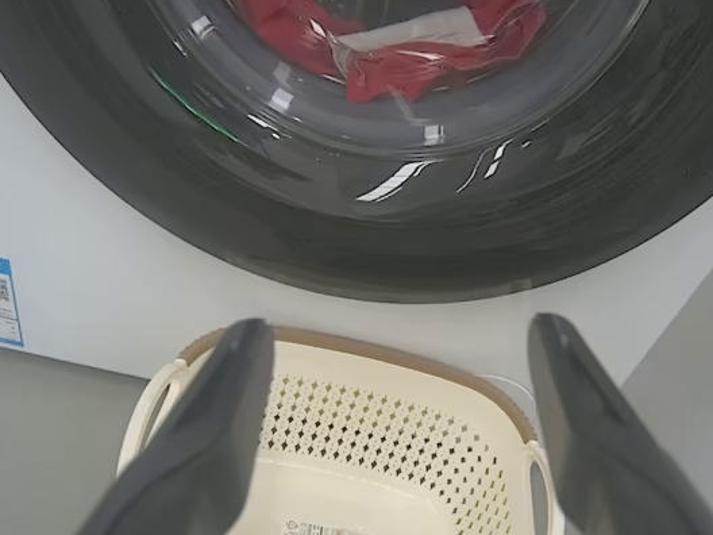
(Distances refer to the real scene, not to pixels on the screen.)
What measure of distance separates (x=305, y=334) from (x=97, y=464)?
217 millimetres

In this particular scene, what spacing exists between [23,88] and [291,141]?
6.21 inches

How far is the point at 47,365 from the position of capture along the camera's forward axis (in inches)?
25.60

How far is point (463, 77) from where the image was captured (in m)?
0.463

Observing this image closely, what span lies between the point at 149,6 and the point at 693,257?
396 millimetres

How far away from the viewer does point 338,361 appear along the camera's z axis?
0.557m

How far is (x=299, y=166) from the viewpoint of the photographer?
0.419m

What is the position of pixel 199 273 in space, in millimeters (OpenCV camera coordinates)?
(-122, 5, 525)

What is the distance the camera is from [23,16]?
14.21 inches

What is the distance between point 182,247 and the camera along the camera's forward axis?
19.97 inches

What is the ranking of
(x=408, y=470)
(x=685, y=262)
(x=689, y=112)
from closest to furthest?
1. (x=689, y=112)
2. (x=685, y=262)
3. (x=408, y=470)

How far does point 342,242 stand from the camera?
432 millimetres

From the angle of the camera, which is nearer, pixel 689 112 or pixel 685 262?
pixel 689 112

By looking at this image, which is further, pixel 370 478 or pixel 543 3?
pixel 370 478

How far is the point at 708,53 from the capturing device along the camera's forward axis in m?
0.322

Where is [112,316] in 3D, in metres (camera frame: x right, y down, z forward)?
(-0.205, 0.041, 0.573)

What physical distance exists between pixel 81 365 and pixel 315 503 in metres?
0.260

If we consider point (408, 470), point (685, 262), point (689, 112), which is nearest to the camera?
point (689, 112)

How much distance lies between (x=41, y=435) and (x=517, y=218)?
457 mm

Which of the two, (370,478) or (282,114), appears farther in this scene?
(370,478)

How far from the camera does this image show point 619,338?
1.701 feet

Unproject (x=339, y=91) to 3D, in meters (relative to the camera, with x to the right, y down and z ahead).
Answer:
(-0.012, -0.129, 0.481)

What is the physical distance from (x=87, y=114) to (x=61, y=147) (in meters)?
0.076
